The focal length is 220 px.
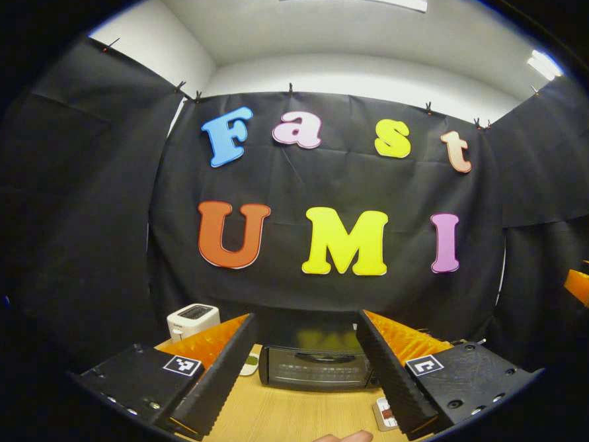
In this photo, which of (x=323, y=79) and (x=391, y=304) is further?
(x=323, y=79)

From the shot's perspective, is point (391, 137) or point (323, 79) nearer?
point (391, 137)

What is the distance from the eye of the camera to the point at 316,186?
33.52 inches

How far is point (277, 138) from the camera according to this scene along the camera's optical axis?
872mm

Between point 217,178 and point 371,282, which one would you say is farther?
point 217,178

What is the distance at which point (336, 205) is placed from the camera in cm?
83.5

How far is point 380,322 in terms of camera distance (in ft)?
0.373

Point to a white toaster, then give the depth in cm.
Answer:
(192, 319), 52.6 cm

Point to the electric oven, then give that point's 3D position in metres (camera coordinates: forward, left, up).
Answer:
[315,368], at (0.388, -0.042, -0.398)

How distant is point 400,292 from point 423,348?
0.767 metres

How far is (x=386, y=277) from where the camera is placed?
2.407 feet

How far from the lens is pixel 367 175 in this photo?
0.848 meters

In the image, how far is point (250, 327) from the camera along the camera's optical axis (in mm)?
126

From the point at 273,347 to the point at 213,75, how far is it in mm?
1755

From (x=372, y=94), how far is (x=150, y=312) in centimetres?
171.7

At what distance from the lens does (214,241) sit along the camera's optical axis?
2.586ft

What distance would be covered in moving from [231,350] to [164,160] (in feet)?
3.119

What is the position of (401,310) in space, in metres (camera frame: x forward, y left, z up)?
(0.691, -0.419, -0.405)

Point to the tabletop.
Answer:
(285, 418)

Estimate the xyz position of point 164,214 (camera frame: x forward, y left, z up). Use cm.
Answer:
(75.3, 53.8, 3.1)
